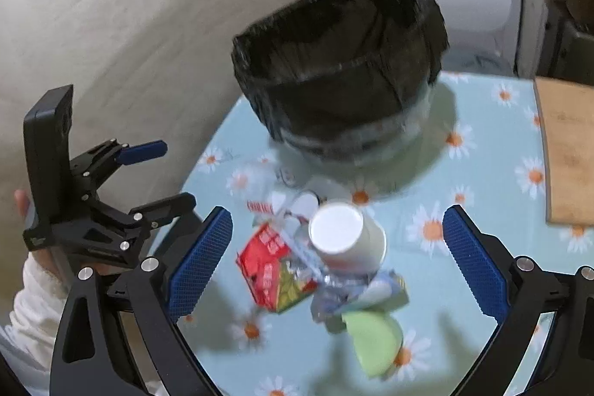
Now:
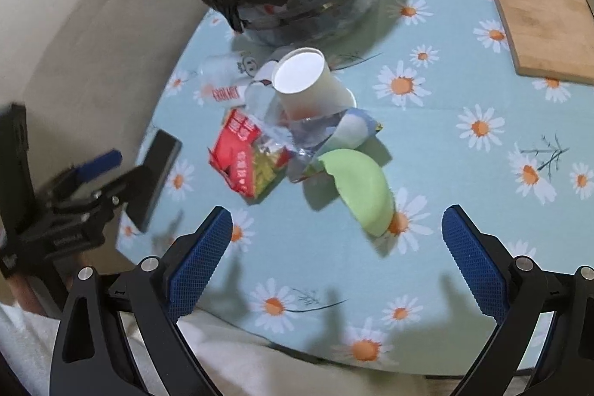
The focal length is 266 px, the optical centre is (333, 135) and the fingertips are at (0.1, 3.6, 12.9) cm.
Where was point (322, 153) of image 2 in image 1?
[346, 311]
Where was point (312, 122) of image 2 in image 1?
[342, 274]
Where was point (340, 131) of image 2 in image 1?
[366, 295]
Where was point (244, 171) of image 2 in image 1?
[269, 283]
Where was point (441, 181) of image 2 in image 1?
[448, 327]
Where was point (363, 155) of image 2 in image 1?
[382, 319]
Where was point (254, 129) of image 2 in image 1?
[284, 246]
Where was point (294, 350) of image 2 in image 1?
out of view
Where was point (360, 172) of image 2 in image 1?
[376, 337]
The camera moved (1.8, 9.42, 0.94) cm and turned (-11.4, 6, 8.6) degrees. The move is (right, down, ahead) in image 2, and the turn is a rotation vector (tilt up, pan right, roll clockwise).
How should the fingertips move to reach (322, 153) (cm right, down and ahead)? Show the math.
In image 1: (346, 311)
Lens distortion: too large to triangulate
Depth ≈ 21.4 cm
Right of the camera = (x − centre x) × depth ÷ focal length = (322 − 333) × 21.4 ÷ 266 = -0.9 cm
Down from the camera = (y − centre y) × depth ÷ focal length = (153 − 135) × 21.4 ÷ 266 = 1.4 cm
Offset = (right, down, depth) − fingertips = (-0.9, 1.4, 21.4) − (0.1, 3.6, 12.9) = (-1.0, -2.2, 8.5) cm
Between the fingers? no
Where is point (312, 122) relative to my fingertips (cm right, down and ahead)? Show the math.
In image 1: (342, 274)
Lens distortion: too large to triangulate
Depth ≈ 23.6 cm
Right of the camera = (x − centre x) × depth ÷ focal length = (312 − 333) × 23.6 ÷ 266 = -1.9 cm
Down from the camera = (y − centre y) × depth ÷ focal length = (122 − 135) × 23.6 ÷ 266 = -1.2 cm
Offset = (right, down, depth) − fingertips = (-1.9, -1.2, 23.6) − (0.1, 3.6, 12.9) = (-2.0, -4.8, 10.7) cm
Between the fingers? no
